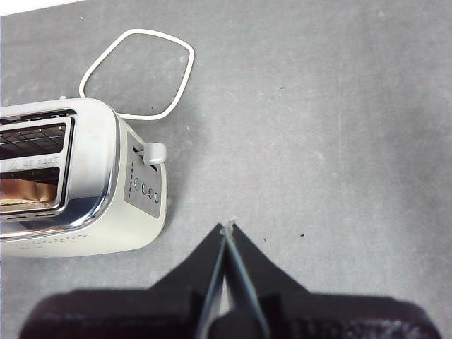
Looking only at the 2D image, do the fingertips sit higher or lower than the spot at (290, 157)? The fingertips are lower in the 2D image.
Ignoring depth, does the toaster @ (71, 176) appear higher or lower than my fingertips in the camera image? In the camera image, the toaster @ (71, 176) appears higher than the fingertips.
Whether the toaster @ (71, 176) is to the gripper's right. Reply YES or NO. NO
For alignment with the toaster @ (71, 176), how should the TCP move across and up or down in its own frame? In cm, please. It's 16.3 cm left and 5.4 cm down.
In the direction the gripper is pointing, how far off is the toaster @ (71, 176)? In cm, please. Around 18.6 cm to go.
